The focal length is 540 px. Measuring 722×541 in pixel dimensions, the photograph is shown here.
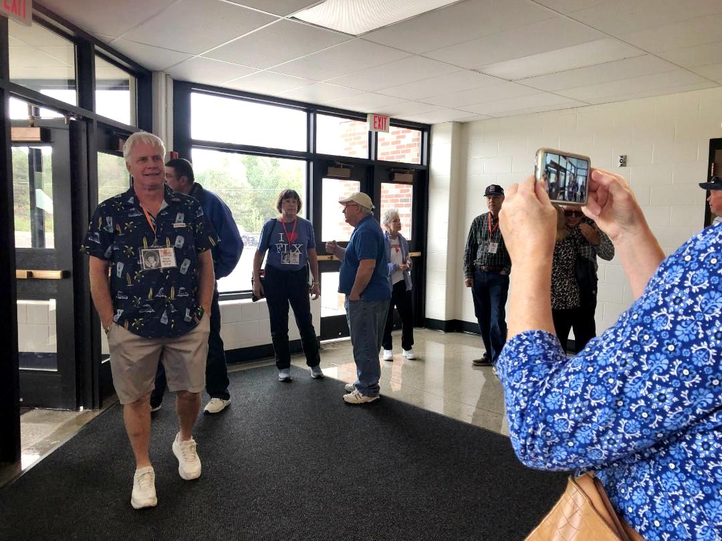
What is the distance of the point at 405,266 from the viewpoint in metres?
5.18

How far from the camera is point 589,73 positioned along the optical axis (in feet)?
14.1

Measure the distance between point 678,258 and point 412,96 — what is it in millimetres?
4977

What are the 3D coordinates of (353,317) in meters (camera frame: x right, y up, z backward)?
(-0.05, -0.33, -3.74)

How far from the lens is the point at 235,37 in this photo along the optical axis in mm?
3566

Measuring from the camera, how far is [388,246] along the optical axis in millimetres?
5152

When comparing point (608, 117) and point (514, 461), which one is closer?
point (514, 461)

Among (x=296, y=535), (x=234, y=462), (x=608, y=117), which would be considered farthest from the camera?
(x=608, y=117)

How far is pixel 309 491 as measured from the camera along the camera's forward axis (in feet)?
8.57

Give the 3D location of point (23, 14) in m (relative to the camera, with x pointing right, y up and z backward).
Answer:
(-1.68, 1.28, -2.67)

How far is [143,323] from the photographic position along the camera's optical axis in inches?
92.0

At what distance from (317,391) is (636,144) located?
3803 millimetres

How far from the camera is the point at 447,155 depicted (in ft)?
21.6

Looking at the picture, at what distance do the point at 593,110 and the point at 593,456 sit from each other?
5.58 meters

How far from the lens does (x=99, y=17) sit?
3.22m

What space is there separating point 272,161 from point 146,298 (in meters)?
3.37

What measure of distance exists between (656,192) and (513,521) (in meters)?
3.87

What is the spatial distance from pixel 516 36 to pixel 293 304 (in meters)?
2.55

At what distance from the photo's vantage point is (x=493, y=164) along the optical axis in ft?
20.7

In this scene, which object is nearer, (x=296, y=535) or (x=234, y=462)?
(x=296, y=535)

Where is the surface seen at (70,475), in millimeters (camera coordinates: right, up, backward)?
(-1476, -1044, -2729)

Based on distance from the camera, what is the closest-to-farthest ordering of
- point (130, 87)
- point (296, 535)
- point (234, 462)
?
point (296, 535), point (234, 462), point (130, 87)
